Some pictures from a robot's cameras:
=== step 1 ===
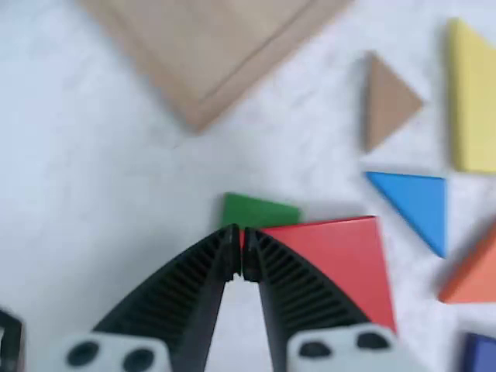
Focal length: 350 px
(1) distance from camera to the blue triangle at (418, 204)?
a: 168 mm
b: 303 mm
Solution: a
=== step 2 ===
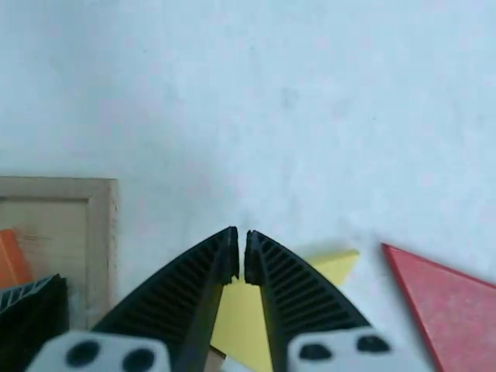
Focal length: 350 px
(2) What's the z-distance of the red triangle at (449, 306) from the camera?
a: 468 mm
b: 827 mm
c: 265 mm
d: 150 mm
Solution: d
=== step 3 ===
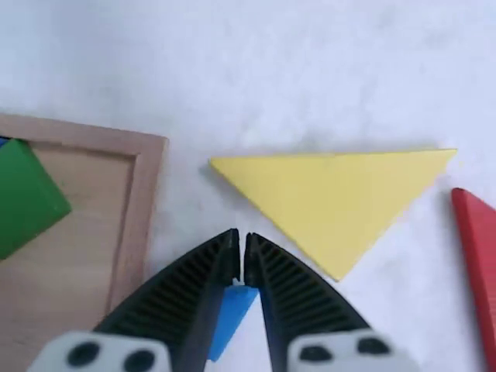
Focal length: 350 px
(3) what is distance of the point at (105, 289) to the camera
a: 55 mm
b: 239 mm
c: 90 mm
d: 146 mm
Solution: d
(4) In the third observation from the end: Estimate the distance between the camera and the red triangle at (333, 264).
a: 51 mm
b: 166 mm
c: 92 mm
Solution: b
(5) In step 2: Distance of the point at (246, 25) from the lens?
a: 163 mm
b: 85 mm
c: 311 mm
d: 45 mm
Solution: a
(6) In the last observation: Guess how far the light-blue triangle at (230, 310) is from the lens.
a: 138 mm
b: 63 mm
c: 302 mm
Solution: a
